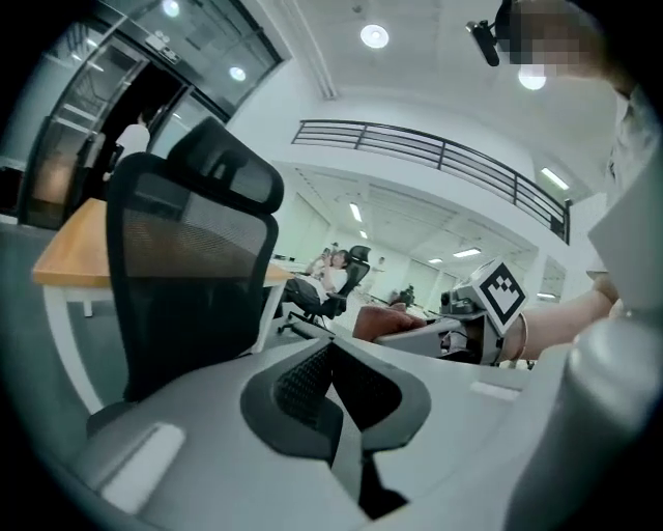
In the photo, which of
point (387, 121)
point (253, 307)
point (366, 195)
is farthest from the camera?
point (366, 195)

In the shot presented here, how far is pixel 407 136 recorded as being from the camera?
226.5cm

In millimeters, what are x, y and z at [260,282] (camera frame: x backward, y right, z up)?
(-523, -250, -69)

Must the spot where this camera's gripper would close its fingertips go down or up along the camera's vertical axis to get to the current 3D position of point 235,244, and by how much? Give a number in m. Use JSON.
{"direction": "up", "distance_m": 0.107}

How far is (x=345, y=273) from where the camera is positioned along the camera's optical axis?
178.4 cm

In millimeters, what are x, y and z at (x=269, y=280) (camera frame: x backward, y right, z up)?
(-690, -283, -80)

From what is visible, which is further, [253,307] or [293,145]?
[293,145]

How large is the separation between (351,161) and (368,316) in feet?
9.51

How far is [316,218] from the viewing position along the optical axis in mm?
5541

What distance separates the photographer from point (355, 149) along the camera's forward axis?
2.41 m

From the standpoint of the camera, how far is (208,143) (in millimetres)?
225

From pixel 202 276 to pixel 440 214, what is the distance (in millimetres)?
3627

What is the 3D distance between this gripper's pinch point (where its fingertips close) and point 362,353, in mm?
29

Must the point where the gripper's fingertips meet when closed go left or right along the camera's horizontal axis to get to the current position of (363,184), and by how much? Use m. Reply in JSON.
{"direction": "right", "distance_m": 0.642}

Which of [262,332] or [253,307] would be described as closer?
[253,307]

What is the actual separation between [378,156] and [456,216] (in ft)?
6.09

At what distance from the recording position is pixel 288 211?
13.442ft

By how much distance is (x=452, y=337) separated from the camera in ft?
0.44

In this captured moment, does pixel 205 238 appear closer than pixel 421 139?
Yes

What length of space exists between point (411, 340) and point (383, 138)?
11.236ft

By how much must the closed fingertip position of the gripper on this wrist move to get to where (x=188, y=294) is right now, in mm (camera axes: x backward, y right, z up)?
(-171, -335, -17)

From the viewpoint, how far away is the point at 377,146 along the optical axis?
95.93 inches

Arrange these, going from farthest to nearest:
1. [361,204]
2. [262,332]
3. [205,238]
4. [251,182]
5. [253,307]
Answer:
[361,204]
[262,332]
[253,307]
[251,182]
[205,238]

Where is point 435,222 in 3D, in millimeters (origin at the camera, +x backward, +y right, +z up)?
(-3123, 2357, 921)

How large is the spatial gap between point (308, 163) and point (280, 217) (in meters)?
1.65

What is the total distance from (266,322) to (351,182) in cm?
319.8

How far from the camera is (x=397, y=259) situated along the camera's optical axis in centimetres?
536.1
